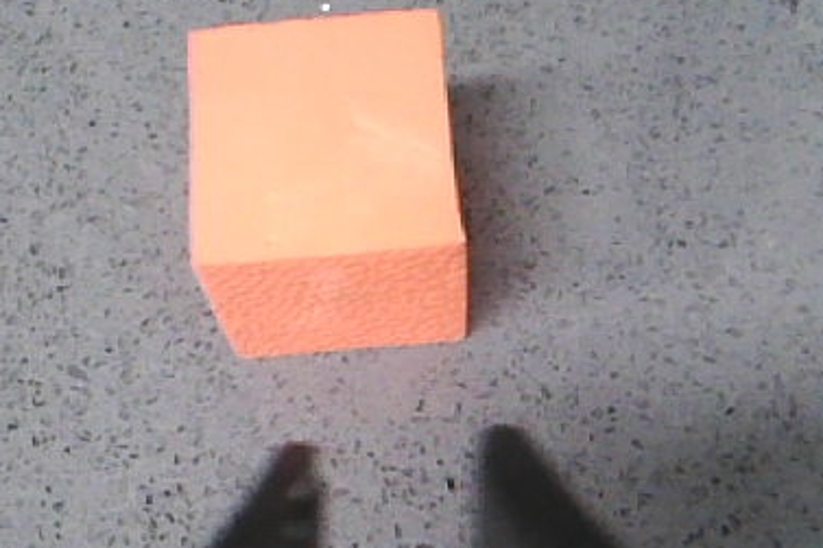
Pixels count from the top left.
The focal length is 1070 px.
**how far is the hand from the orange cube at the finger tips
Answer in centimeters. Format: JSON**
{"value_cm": 11.7}

